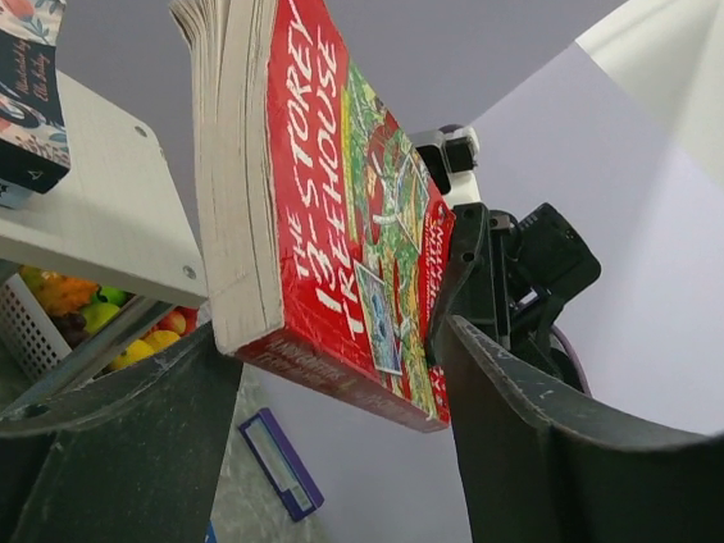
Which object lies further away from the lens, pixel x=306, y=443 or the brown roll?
I can't find the brown roll in this picture.
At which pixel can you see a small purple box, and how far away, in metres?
x=281, y=462, 0.847 meters
